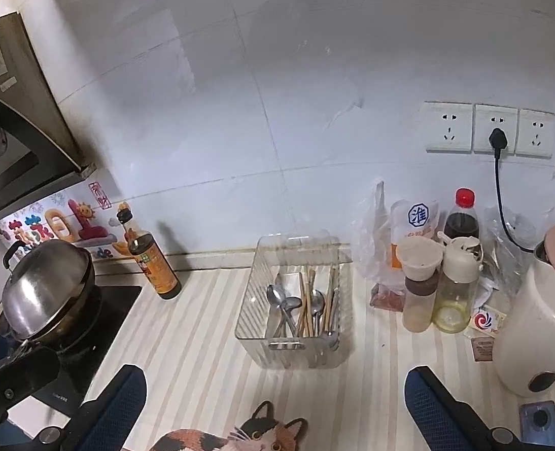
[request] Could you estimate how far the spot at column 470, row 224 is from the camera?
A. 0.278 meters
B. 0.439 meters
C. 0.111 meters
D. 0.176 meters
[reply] B. 0.439 meters
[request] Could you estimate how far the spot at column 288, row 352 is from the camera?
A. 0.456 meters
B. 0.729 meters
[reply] A. 0.456 meters
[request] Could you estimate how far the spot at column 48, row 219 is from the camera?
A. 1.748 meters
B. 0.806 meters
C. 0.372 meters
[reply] B. 0.806 meters
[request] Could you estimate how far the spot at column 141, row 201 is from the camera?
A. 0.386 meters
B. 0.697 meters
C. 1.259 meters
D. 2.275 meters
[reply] B. 0.697 meters
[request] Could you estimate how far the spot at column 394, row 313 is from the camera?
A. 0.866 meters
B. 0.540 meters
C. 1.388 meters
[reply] B. 0.540 meters
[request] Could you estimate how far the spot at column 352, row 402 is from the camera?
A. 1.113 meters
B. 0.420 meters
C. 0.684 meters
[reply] B. 0.420 meters
